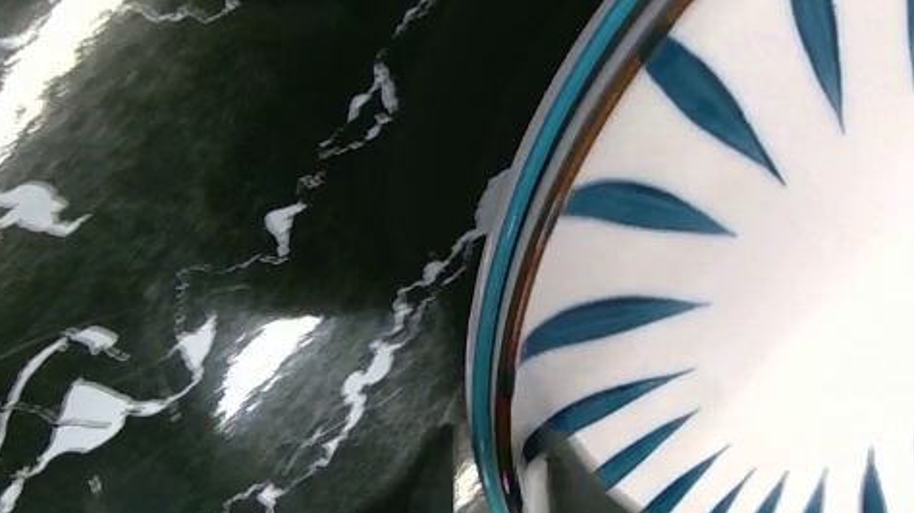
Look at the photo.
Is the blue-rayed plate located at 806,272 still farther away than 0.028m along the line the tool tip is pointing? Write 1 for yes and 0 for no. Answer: 1
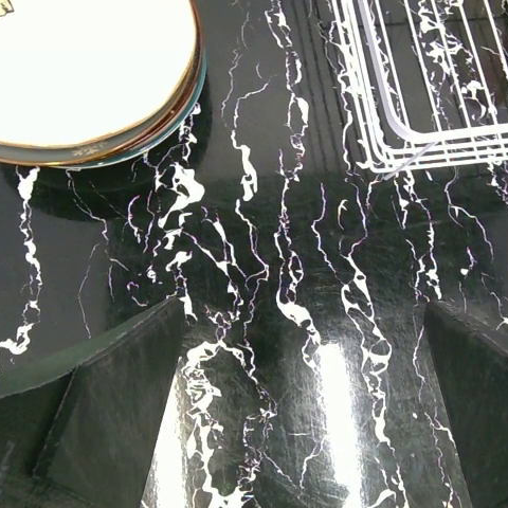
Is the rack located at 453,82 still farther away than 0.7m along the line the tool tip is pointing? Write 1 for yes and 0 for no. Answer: 0
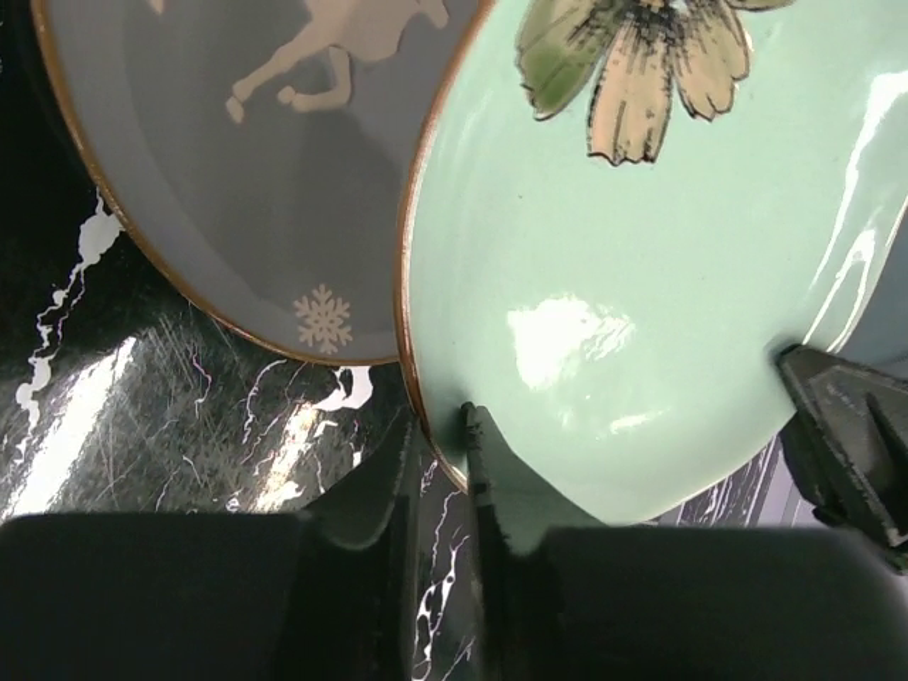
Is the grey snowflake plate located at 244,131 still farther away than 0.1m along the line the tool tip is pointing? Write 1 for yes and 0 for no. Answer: 0
